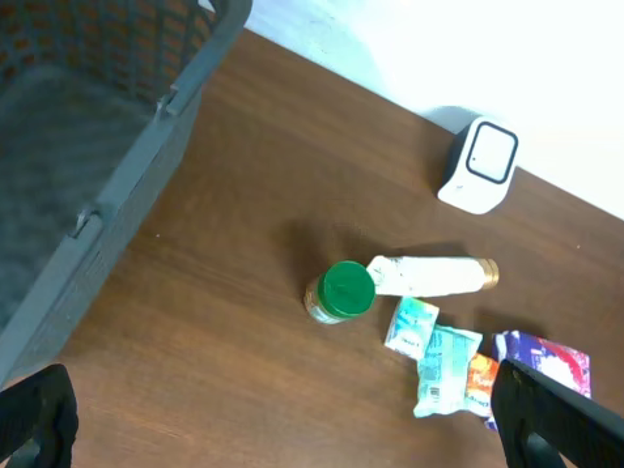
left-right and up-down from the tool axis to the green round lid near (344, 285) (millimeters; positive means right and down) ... (68, 202)
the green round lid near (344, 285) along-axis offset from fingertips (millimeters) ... 358
